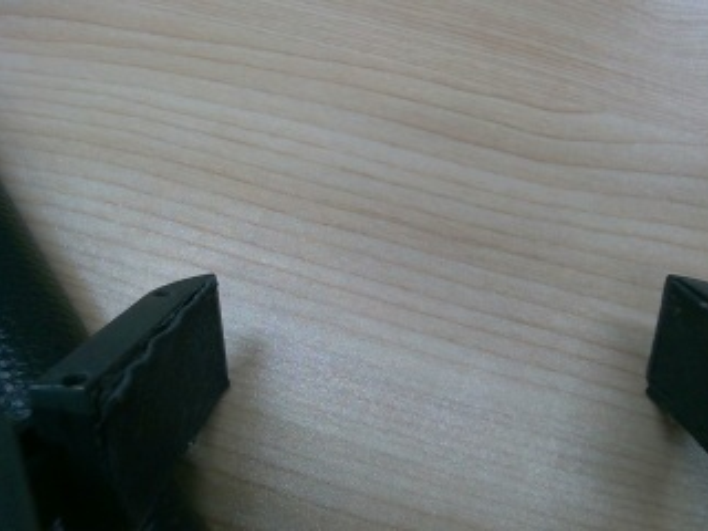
Could you estimate how far the point at (244, 122) is from the camera? Answer in cm. 13.3 centimetres.
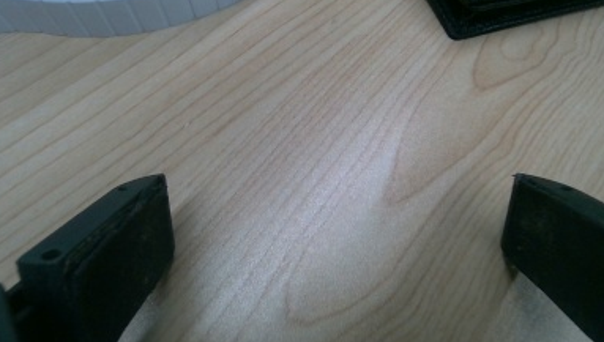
Could you estimate how far the point at (221, 289) is from the camera? Answer in cm. 9.3 centimetres.
